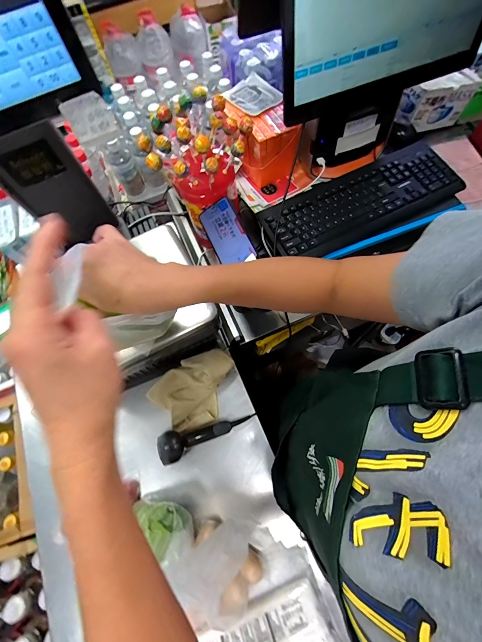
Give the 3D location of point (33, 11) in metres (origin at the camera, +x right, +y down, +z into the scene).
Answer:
(-0.222, -0.332, 0.311)

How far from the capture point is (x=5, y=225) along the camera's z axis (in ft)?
1.89

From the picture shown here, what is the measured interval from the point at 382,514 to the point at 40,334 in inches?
9.86

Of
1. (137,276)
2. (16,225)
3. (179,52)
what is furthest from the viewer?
(179,52)

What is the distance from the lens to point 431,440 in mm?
190

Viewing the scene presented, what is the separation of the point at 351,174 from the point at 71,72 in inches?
22.58

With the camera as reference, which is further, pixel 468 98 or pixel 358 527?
pixel 468 98

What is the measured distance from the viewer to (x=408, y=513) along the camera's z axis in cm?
18.6

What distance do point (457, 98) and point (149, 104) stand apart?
909 mm

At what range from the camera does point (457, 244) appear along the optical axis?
0.767ft

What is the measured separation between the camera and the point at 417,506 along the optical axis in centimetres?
18.3

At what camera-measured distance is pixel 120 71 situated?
6.960ft

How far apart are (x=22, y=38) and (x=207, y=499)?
2.526ft

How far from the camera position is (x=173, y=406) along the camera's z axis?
0.61 metres

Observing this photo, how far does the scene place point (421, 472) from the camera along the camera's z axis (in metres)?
0.18

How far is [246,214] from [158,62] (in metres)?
2.17

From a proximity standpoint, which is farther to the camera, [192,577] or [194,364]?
[194,364]

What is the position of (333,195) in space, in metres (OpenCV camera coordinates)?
(0.208, -0.282, 0.655)

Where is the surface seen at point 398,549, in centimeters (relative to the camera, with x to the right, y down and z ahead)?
(9.7, 14.2, 18.0)

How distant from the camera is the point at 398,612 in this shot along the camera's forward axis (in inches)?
6.42

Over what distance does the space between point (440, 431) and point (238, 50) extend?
110.1cm

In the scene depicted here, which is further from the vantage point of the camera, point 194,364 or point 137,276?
point 194,364

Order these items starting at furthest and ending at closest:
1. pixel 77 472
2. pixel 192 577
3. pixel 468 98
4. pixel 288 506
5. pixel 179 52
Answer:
pixel 179 52
pixel 468 98
pixel 288 506
pixel 192 577
pixel 77 472
